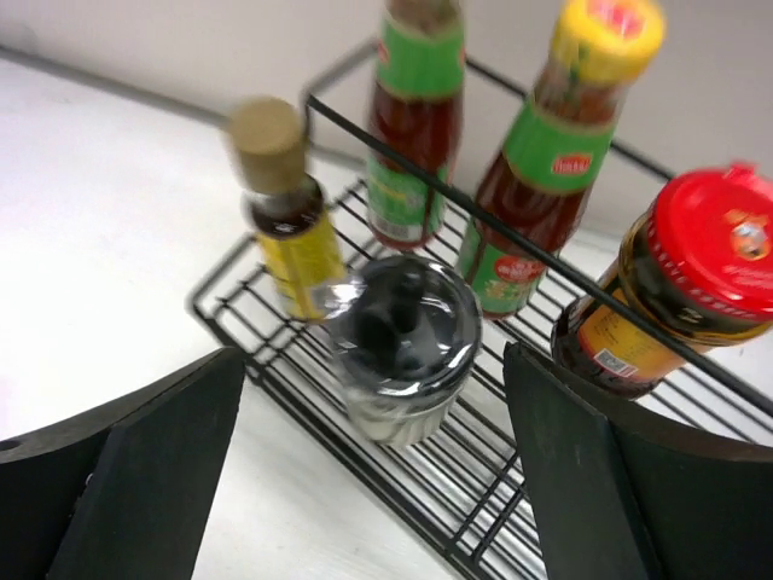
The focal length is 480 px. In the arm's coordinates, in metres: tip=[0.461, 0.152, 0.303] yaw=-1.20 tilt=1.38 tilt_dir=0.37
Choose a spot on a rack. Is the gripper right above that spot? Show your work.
Rack: pixel (454, 486)
Spot straight below the gripper: (374, 388)
Gap right in the image ~ 0.062 m
Gap up in the image ~ -0.005 m
Image right, in the arm's axes = (cos(yaw), sin(yaw)) = (cos(-1.20), sin(-1.20)) = (0.362, -0.932)
Image up, in the arm's axes = (-sin(yaw), cos(yaw)) = (0.932, 0.362)
Move = gap right * image right + gap up * image up = 0.062 * (0.362, -0.932) + (-0.005) * (0.932, 0.362) = (0.018, -0.060) m
Target = tip + move = (0.461, 0.152) + (0.018, -0.060) = (0.479, 0.092) m
Distance to move = sqrt(0.018**2 + (-0.060)**2) = 0.063 m
Lined up (within 0.02 m)? 0.063 >= 0.02, so no
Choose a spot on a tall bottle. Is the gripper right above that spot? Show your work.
Tall bottle: pixel (538, 181)
Spot straight below the gripper: (374, 388)
Gap right in the image ~ 0.067 m
Gap up in the image ~ 0.078 m
Image right, in the arm's axes = (cos(yaw), sin(yaw)) = (cos(-1.20), sin(-1.20)) = (0.362, -0.932)
Image up, in the arm's axes = (-sin(yaw), cos(yaw)) = (0.932, 0.362)
Move = gap right * image right + gap up * image up = 0.067 * (0.362, -0.932) + 0.078 * (0.932, 0.362) = (0.097, -0.034) m
Target = tip + move = (0.461, 0.152) + (0.097, -0.034) = (0.558, 0.118) m
Distance to move = sqrt(0.097**2 + (-0.034)**2) = 0.103 m
Lined up (within 0.02 m)? 0.103 >= 0.02, so no
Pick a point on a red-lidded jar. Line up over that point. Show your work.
Red-lidded jar: pixel (691, 268)
Spot straight below the gripper: (374, 388)
Gap right in the image ~ 0.114 m
Gap up in the image ~ 0.034 m
Image right, in the arm's axes = (cos(yaw), sin(yaw)) = (cos(-1.20), sin(-1.20)) = (0.362, -0.932)
Image up, in the arm's axes = (-sin(yaw), cos(yaw)) = (0.932, 0.362)
Move = gap right * image right + gap up * image up = 0.114 * (0.362, -0.932) + 0.034 * (0.932, 0.362) = (0.073, -0.094) m
Target = tip + move = (0.461, 0.152) + (0.073, -0.094) = (0.534, 0.058) m
Distance to move = sqrt(0.073**2 + (-0.094)**2) = 0.119 m
Lined up already (within 0.02 m)? 0.119 >= 0.02, so no
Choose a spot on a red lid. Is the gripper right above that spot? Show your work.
Red lid: pixel (709, 228)
Spot straight below the gripper: (374, 388)
Gap right in the image ~ 0.126 m
Gap up in the image ~ 0.050 m
Image right, in the arm's axes = (cos(yaw), sin(yaw)) = (cos(-1.20), sin(-1.20)) = (0.362, -0.932)
Image up, in the arm's axes = (-sin(yaw), cos(yaw)) = (0.932, 0.362)
Move = gap right * image right + gap up * image up = 0.126 * (0.362, -0.932) + 0.050 * (0.932, 0.362) = (0.092, -0.099) m
Target = tip + move = (0.461, 0.152) + (0.092, -0.099) = (0.553, 0.053) m
Distance to move = sqrt(0.092**2 + (-0.099)**2) = 0.135 m
Lined up (within 0.02 m)? 0.135 >= 0.02, so no
